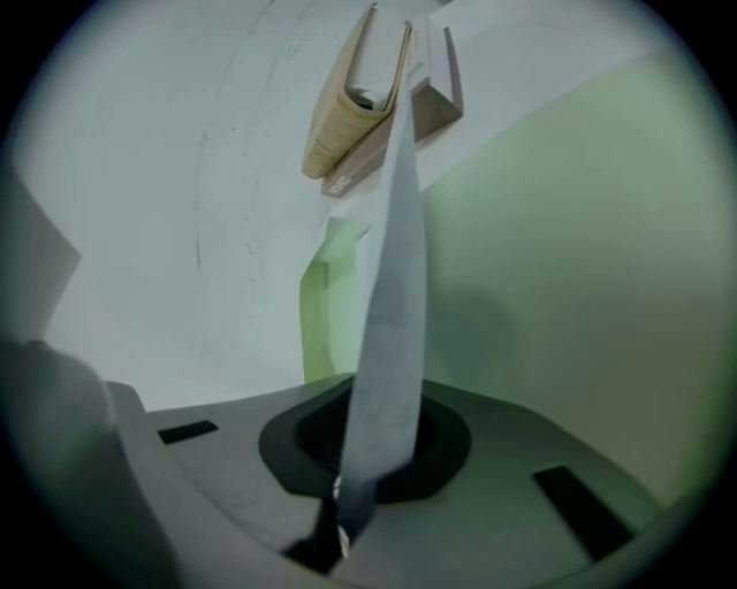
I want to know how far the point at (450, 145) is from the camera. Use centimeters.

11.6 cm

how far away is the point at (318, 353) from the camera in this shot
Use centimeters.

34.0 cm

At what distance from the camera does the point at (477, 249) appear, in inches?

4.3 in

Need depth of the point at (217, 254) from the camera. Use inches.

13.5 in

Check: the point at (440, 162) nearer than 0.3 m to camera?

yes

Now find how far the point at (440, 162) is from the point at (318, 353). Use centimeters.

36.5 cm

